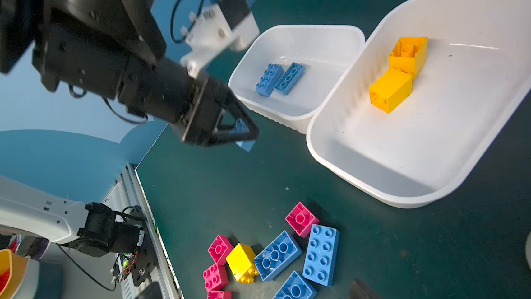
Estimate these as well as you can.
[request] In a 180-degree rotated copy of this photo, is the gripper to the left of the pink brick located at (299, 218)?
[reply] no
[request] Nudging the pink brick located at (299, 218) sideways with fingers on its left side in the camera's view: away from the gripper or toward the gripper?
[reply] away from the gripper
